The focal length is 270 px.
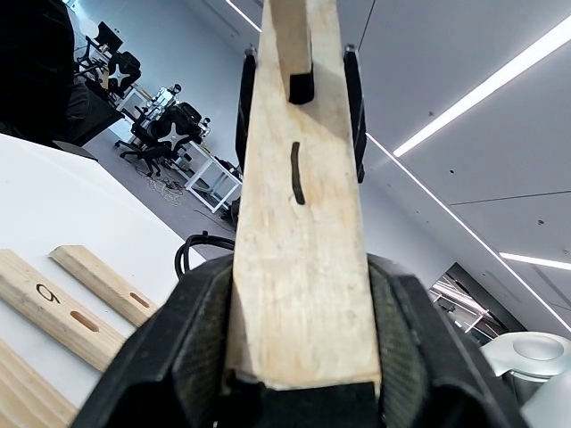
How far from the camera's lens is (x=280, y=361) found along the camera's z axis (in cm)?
7.0

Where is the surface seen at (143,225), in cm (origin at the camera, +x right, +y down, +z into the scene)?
(-33.1, -1.8, 59.9)

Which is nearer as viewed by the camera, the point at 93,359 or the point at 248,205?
the point at 248,205

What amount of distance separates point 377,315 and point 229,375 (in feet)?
0.138

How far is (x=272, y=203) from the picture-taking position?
0.088 m

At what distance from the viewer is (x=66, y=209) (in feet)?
1.437

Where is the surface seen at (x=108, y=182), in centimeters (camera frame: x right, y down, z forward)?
(-45.3, -12.5, 66.5)

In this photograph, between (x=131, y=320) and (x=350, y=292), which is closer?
(x=350, y=292)

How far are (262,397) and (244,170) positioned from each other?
69mm

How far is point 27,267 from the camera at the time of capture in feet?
0.917

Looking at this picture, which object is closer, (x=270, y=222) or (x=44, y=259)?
(x=270, y=222)

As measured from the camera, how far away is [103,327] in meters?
0.295

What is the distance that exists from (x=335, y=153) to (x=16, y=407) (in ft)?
0.918

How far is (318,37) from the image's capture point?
0.120 metres

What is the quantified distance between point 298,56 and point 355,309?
87 millimetres

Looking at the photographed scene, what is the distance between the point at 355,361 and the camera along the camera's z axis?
7.0cm

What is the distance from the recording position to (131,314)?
0.347 metres

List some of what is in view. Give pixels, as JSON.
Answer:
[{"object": "grey ceiling", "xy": [427, 53]}]
